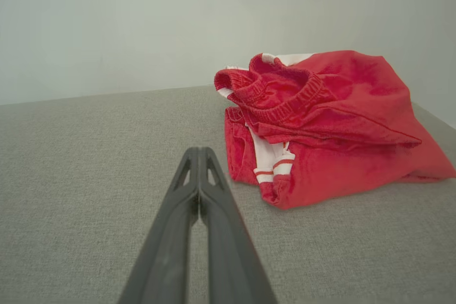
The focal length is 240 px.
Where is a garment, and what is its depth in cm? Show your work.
Pixel: (324, 125)
Edge pixels: (225, 140), (411, 105)
Apparent size = √((411 - 225)² + (140 - 105)²) = 189 px
Physical size ≈ 18.5 cm
Depth = focal length · physical size / apparent size = 240 · 18.5 / 189 = 23.5 cm
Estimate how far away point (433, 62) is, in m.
0.611
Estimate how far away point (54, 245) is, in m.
0.196
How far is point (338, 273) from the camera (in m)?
0.167
